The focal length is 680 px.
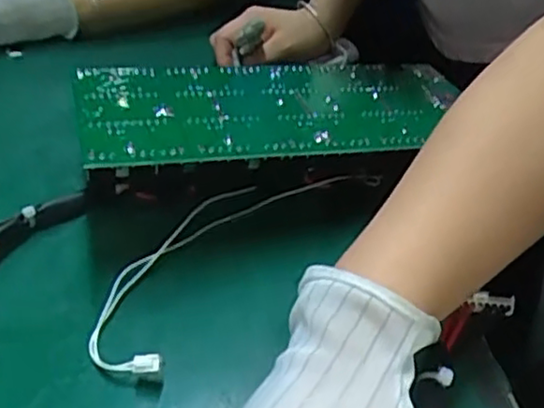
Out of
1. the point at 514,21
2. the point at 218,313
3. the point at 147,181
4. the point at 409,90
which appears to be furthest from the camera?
the point at 514,21

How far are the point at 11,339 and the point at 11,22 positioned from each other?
1.322ft

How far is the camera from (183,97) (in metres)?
0.47

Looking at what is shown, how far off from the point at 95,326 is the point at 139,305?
2.6cm

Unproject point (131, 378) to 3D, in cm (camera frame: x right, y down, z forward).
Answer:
(-7.3, 9.1, 35.7)

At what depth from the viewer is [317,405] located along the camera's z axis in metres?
0.25

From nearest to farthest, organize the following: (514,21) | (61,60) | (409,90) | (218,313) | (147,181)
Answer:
(218,313)
(147,181)
(409,90)
(514,21)
(61,60)

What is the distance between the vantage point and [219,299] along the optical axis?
40.5 centimetres

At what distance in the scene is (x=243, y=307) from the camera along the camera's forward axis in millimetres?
403

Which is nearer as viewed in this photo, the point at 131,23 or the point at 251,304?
the point at 251,304

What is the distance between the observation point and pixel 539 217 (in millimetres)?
336

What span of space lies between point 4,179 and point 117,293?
0.17 meters

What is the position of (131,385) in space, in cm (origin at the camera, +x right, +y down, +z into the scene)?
(-7.3, 9.4, 35.7)

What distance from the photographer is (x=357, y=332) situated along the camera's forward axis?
0.27 m

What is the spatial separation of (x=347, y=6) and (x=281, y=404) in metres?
0.51

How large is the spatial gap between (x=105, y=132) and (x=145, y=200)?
0.187ft

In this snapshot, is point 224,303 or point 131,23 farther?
point 131,23

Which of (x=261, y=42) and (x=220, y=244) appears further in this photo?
(x=261, y=42)

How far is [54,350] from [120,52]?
1.291 feet

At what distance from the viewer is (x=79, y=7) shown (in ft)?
2.29

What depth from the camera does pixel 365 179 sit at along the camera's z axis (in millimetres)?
478

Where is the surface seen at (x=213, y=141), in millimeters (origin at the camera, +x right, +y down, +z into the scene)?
(-35, -38, 420)

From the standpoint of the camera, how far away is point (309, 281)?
29.5cm
